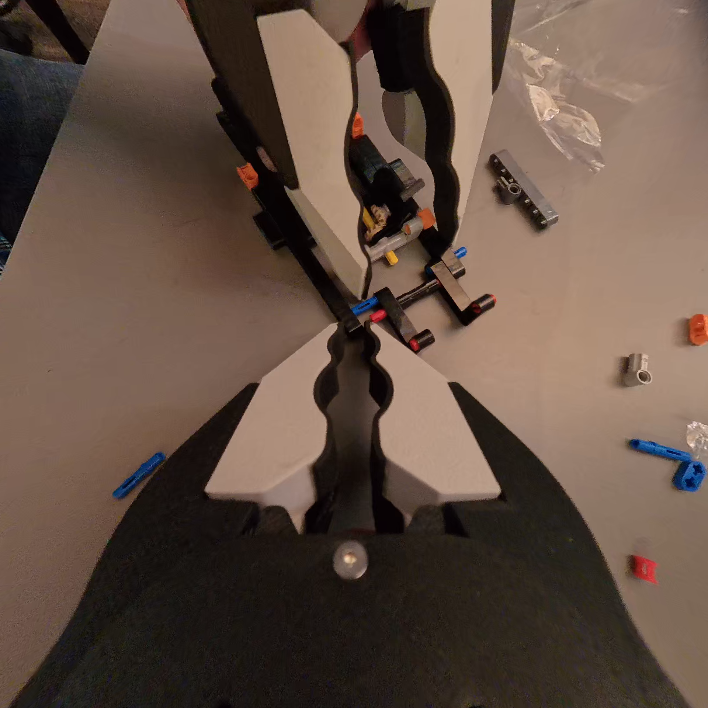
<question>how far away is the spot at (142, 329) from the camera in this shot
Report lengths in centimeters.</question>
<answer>15.4</answer>
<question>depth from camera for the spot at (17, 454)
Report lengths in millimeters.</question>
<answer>139</answer>
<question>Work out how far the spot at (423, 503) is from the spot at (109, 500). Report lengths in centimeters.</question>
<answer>14.8</answer>
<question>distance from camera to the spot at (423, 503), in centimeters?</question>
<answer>6.7</answer>
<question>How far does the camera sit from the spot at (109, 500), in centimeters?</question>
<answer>13.5</answer>
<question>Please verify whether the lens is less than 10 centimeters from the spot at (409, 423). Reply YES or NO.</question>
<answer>YES</answer>
